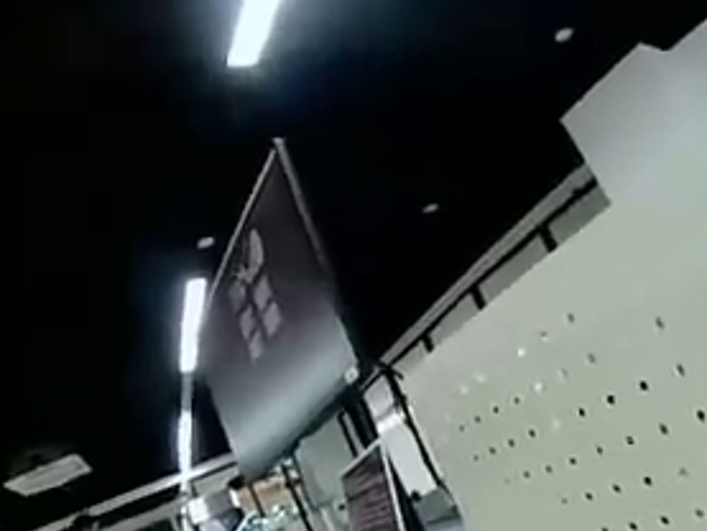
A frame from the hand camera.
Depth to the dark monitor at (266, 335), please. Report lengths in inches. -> 32.6 in.
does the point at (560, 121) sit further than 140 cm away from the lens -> Yep.
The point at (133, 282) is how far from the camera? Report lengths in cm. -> 327.4 cm.
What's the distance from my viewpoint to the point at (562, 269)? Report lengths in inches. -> 11.4 in.
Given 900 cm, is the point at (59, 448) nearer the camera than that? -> Yep.
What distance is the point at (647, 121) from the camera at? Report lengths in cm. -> 258.7 cm.
